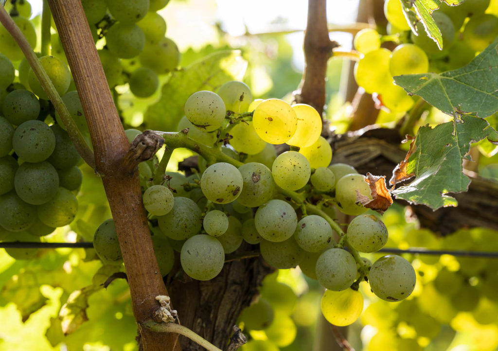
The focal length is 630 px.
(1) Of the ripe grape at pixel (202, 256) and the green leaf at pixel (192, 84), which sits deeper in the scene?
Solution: the green leaf
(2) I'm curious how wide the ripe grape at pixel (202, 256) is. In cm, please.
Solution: ~1.4 centimeters
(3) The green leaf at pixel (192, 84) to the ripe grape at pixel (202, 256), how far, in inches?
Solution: ~3.9 inches
